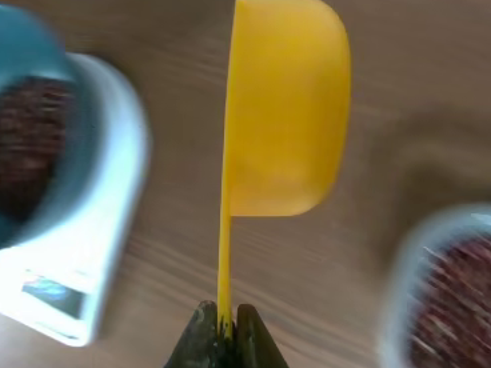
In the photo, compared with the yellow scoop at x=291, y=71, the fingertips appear lower.
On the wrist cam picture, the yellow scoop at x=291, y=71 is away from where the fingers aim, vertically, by 4.8 centimetres up.
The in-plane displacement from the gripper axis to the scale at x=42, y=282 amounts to 15.4 centimetres left and 15.8 centimetres down.
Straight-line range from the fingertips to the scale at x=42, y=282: 30.0 centimetres.
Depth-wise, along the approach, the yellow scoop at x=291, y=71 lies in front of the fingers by 3.6 centimetres.
